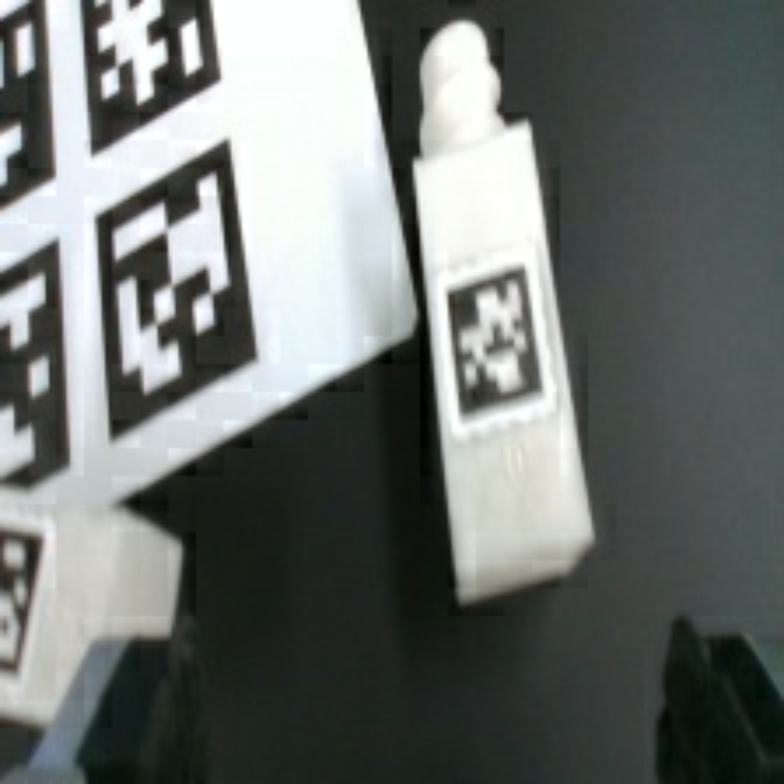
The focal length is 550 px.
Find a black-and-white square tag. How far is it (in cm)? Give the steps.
Position in the image: (145, 57)
Endpoints: (89, 76), (215, 65)
Size in pixels = sqrt((215 - 89)^2 + (76 - 65)^2) = 126 px
Actual size ≈ 4.7 cm
Depth = focal length * actual size / size in pixels = 550 * 4.7 / 126 = 20.5 cm
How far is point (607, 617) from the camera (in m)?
0.146
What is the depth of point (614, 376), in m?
0.158
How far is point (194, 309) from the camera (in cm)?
17.7
